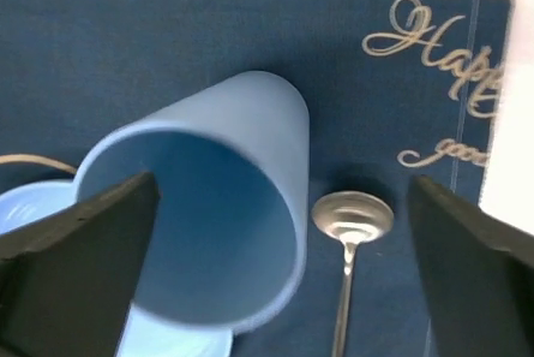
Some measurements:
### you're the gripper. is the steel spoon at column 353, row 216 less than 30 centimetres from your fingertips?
Yes.

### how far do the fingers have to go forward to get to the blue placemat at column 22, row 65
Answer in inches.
Close to 5.2 inches.

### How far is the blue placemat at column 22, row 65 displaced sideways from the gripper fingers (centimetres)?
16.8 centimetres to the left, more or less.

